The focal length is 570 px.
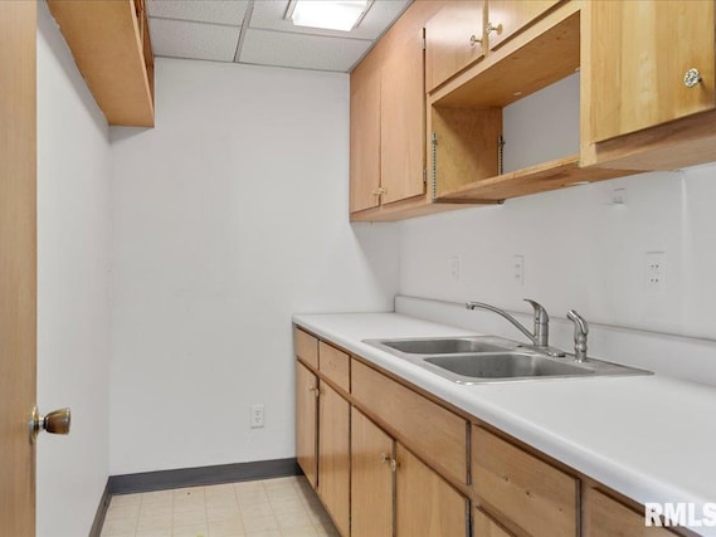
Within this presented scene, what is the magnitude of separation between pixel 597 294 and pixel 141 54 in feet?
5.57

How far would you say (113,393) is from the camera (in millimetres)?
2824

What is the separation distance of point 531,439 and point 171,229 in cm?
236

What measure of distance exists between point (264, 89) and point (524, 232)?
1.68m

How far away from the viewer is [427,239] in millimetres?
2917

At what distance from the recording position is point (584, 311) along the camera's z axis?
5.87ft

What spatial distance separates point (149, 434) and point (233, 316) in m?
0.73

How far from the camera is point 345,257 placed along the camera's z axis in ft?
10.5

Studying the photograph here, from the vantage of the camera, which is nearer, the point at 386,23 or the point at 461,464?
the point at 461,464

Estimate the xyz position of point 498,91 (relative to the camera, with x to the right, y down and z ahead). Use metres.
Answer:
(0.49, -0.61, 1.98)

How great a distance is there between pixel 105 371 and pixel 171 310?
44 cm

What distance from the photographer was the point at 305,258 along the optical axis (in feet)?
10.3

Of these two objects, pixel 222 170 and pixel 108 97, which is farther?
pixel 222 170

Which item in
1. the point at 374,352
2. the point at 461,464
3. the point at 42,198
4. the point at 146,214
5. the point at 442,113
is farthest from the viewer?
the point at 146,214

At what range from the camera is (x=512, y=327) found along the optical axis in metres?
2.11

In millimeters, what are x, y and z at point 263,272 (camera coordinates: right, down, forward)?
(-512, 20, 3063)

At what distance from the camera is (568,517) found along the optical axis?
0.90 meters

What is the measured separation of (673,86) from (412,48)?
4.64ft

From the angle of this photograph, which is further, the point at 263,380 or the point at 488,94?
the point at 263,380

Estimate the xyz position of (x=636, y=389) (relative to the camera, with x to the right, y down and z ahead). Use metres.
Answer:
(0.62, 0.27, 1.28)

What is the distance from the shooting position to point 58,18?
1.61 meters

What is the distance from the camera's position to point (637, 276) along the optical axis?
1.59 meters

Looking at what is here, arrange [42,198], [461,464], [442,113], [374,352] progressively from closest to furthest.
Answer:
[461,464], [42,198], [374,352], [442,113]
